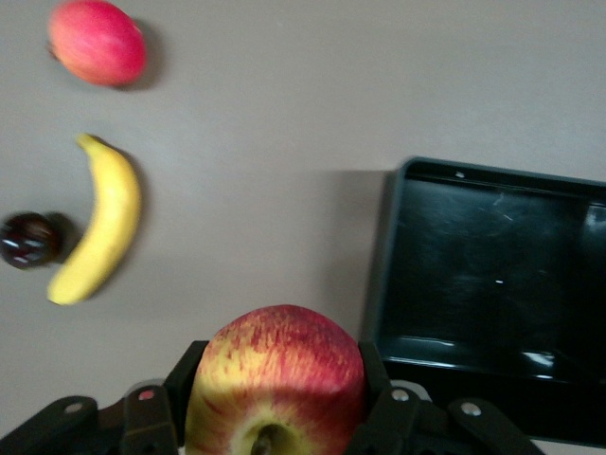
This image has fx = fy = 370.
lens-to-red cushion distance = No red cushion in this image
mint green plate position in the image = Mint green plate not visible
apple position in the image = <276, 379>
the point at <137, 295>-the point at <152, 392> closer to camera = The point at <152, 392>
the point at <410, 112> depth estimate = 16 inches
